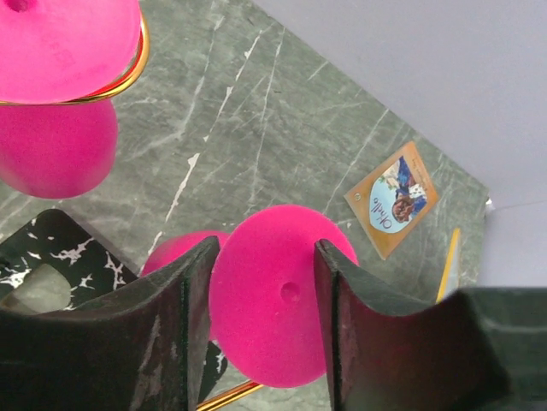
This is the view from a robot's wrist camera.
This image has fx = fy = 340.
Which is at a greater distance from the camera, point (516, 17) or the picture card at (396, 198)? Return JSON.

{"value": "picture card at (396, 198)"}

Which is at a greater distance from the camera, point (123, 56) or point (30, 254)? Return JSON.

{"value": "point (30, 254)"}

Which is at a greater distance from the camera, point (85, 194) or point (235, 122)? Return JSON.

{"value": "point (235, 122)"}

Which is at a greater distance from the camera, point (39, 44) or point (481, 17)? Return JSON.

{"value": "point (481, 17)"}

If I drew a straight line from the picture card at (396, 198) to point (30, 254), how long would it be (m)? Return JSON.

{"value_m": 0.529}

